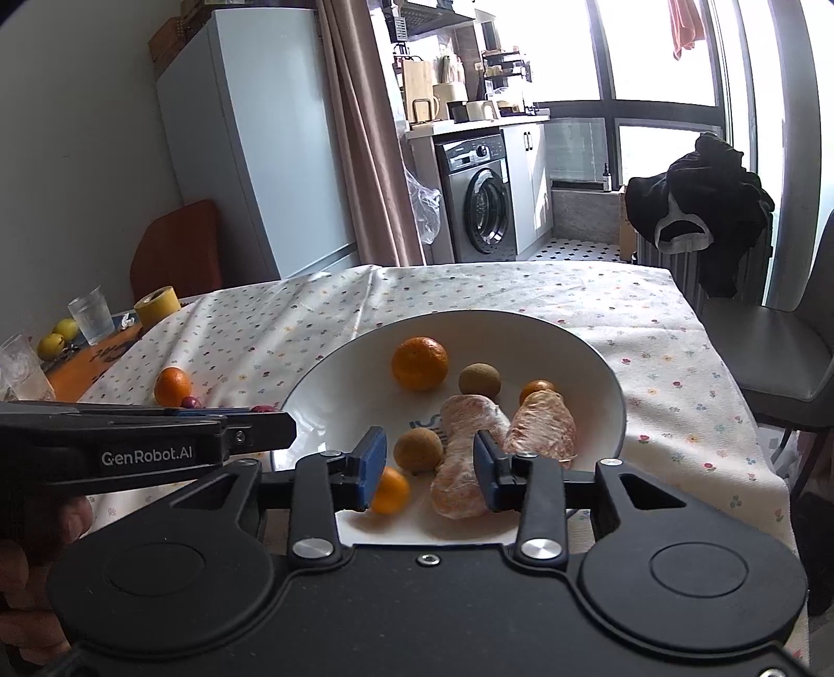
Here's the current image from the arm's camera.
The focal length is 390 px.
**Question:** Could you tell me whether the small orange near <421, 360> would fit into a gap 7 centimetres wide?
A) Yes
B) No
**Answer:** A

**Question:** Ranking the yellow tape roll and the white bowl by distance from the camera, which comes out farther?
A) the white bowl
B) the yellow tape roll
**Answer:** B

